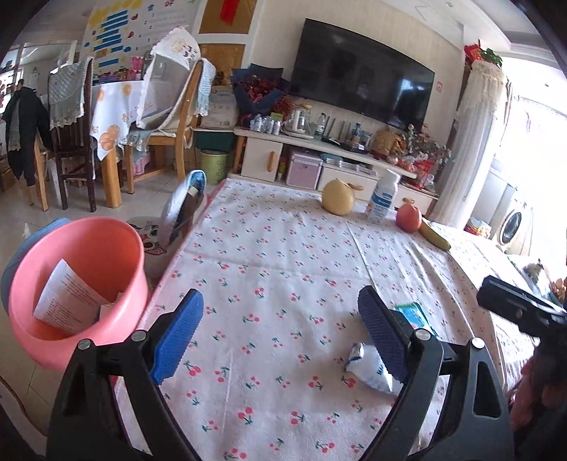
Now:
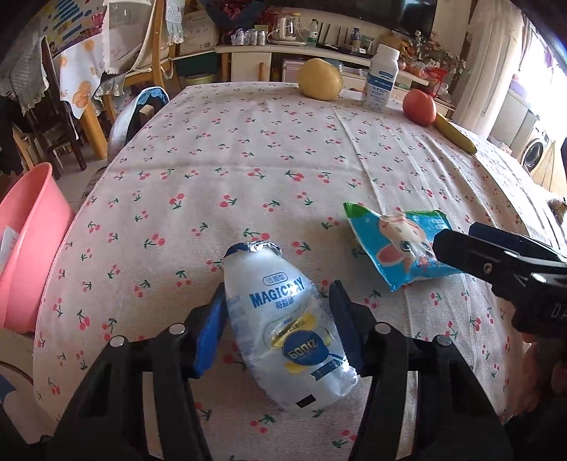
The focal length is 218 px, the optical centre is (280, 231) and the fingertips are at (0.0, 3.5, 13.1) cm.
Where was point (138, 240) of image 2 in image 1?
[237, 317]
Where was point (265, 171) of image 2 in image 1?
[313, 278]
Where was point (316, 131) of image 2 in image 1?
[338, 246]
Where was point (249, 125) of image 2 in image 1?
[293, 236]
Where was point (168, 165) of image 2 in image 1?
[243, 262]
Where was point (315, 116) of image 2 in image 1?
[336, 232]
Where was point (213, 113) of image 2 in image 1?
[262, 219]
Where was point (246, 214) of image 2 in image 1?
[308, 306]
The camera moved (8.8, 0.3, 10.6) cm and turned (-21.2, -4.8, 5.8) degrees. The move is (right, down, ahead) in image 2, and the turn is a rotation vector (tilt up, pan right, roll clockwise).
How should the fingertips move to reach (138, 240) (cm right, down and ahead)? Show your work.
In image 1: (237, 317)
Lens distortion: too large to triangulate
Depth: about 14.3 cm
Right of the camera: about -11.0 cm
Down from the camera: about 0.7 cm
Offset = (right, down, depth) - fingertips = (-11.0, 0.7, 14.3) - (0.0, 3.5, 13.1) = (-11.0, -2.8, 1.2) cm
Would the fingertips close on that exact spot? no
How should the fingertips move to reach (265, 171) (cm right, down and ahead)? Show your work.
In image 1: (313, 278)
Lens distortion: small
Without the rotation = (313, 278) rotated by (21.2, 4.8, -5.8) degrees = (332, 192)
Shift in x = 332 - 265 = 67 px
Pixels from centre = 332 - 280 = 52 px
Depth = (focal length * move right - pixels from centre * move ahead) / shift = (218 * 8.8 - 52 * 10.6) / 67 = (1918.4 - 551.2) / 67 = 1367.2 / 67 = 20.4 cm
Right of the camera: about -1.4 cm
Down from the camera: about -5.8 cm
Offset = (right, down, depth) - fingertips = (-1.4, -5.8, 20.4) - (0.0, 3.5, 13.1) = (-1.4, -9.3, 7.3) cm
Would the fingertips close on that exact spot? no
